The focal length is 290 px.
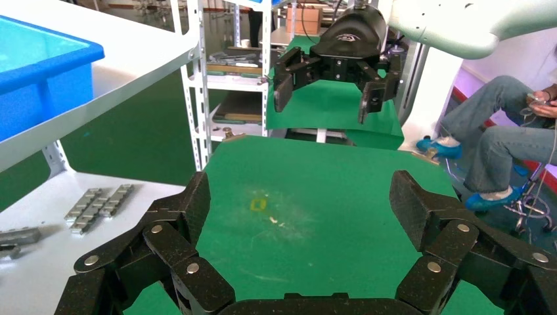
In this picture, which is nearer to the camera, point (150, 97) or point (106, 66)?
point (106, 66)

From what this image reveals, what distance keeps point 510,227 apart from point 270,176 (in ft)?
5.834

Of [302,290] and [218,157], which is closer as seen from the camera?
[302,290]

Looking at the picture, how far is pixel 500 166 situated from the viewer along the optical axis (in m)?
1.519

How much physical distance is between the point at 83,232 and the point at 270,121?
38.02 inches

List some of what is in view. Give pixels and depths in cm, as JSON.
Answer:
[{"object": "seated person", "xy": [506, 151], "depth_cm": 146.9}]

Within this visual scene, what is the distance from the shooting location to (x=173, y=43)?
22.12 inches

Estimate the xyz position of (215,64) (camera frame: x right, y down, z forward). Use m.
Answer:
(-0.377, -0.575, 1.696)

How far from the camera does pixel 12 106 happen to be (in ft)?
0.874

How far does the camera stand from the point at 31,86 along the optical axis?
27.9 cm

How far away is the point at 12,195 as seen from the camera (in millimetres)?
1668

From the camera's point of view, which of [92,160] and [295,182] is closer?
[295,182]

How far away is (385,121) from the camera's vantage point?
135.0 cm

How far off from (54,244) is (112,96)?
469mm

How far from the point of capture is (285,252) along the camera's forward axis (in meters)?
0.504

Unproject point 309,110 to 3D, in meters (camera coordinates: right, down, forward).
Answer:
(0.146, -0.248, 1.405)

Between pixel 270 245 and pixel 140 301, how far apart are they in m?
0.221

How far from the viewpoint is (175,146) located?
7.241 ft
